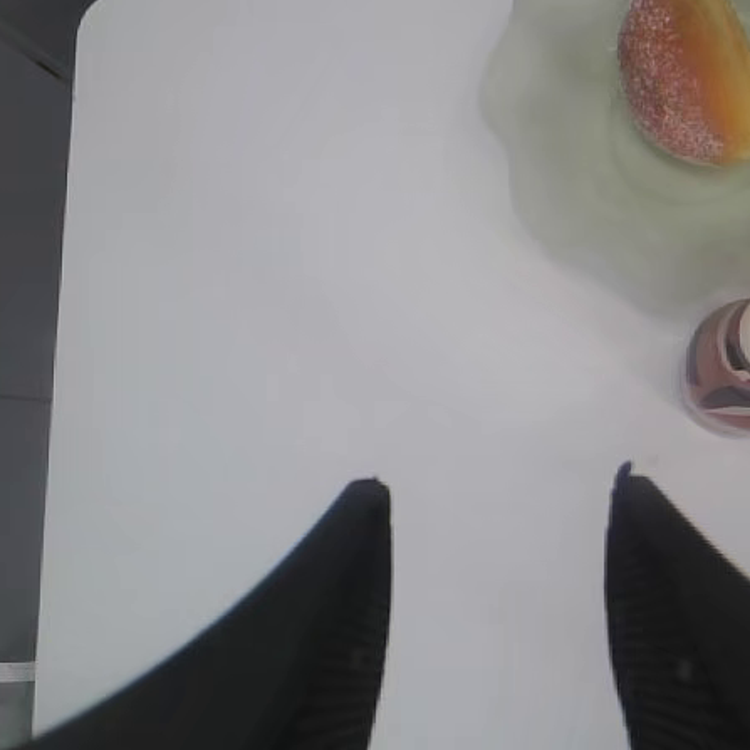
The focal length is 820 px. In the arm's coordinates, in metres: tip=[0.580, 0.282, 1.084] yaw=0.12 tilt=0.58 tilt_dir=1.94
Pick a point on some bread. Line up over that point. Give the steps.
Bread: pixel (695, 94)
Spot straight below the gripper: (586, 498)
Gap right in the image: about 0.056 m
Gap up in the image: about 0.193 m
Image right, in the arm's axes = (cos(yaw), sin(yaw)) = (cos(0.12), sin(0.12)) = (0.993, 0.120)
Image up, in the arm's axes = (-sin(yaw), cos(yaw)) = (-0.120, 0.993)
Move = gap right * image right + gap up * image up = 0.056 * (0.993, 0.120) + 0.193 * (-0.120, 0.993) = (0.032, 0.198) m
Goal = tip + move = (0.580, 0.282) + (0.032, 0.198) = (0.612, 0.480) m
Length of the move = sqrt(0.032^2 + 0.198^2) = 0.201 m
Lined up before the move (within 0.02 m)? 0.201 >= 0.02, so no
